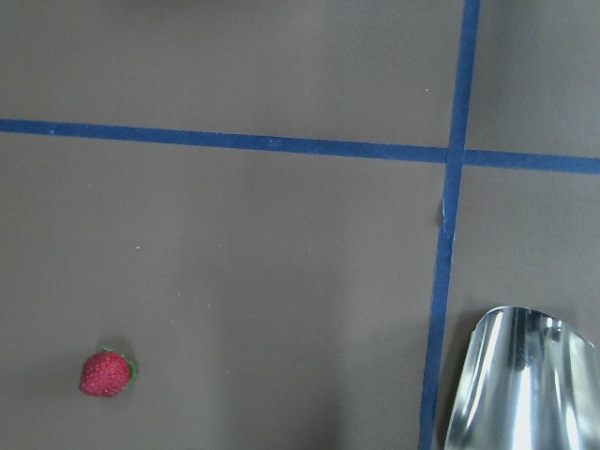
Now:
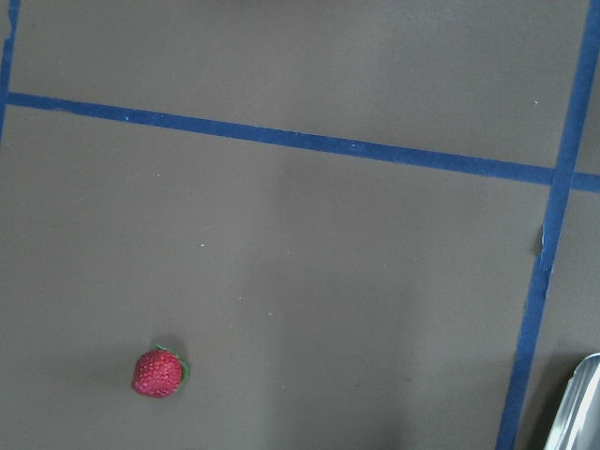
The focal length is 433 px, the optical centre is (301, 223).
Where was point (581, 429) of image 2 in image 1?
[488, 374]
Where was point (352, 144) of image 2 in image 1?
[270, 140]
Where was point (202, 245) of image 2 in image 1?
[138, 247]
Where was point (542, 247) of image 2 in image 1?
[443, 218]
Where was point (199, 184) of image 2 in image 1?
[129, 189]
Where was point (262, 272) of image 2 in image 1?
[197, 267]
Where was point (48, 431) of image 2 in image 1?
[3, 445]
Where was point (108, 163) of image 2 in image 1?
[37, 176]
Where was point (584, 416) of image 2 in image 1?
[490, 363]
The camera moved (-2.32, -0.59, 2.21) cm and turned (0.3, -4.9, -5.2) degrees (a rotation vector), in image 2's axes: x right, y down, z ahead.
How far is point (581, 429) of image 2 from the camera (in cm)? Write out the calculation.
In image 1: (488, 374)
Lens distortion: small
Corrected for the turn = (488, 374) rotated by (-0.3, 4.9, 5.2) degrees = (519, 402)
Shift in x = 519 - 581 = -62 px
Pixels from centre = 519 - 301 = 218 px
Depth = (focal length * move right - pixels from centre * move ahead) / shift = (433 * (-2.32) - 218 * 2.21) / (-62) = (-1004.56 - 481.78) / (-62) = -1486.34 / (-62) = 24.0 cm
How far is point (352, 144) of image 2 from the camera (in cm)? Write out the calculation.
In image 1: (270, 140)
Lens distortion: small
Corrected for the turn = (270, 140) rotated by (-0.3, 4.9, 5.2) degrees = (315, 142)
Shift in x = 315 - 352 = -37 px
Pixels from centre = 315 - 301 = 14 px
Depth = (focal length * move right - pixels from centre * move ahead) / shift = (433 * (-2.32) - 14 * 2.21) / (-37) = (-1004.56 - 30.94) / (-37) = -1035.5 / (-37) = 28.0 cm
